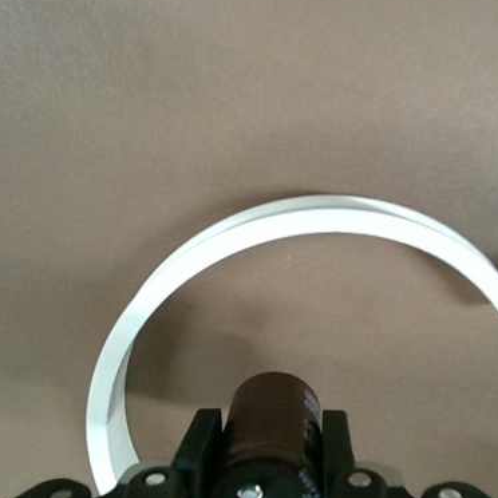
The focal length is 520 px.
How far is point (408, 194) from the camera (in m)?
0.18
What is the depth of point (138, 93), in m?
0.16
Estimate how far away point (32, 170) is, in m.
0.17
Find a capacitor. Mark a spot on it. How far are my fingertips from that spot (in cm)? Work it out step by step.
Where the fingertips would meet: pixel (270, 460), depth: about 16.4 cm
Capacitor: pixel (267, 489), depth: about 12.8 cm
Ahead = object depth - fingertip depth = 12.8 - 16.4 = -3.6 cm
Right of the fingertips: about 0.1 cm
Down from the fingertips: about -0.7 cm
Total distance = sqrt(ahead^2 + right^2 + down^2) = sqrt((-3.6)^2 + 0.1^2 + (-0.7)^2) = 3.7 cm
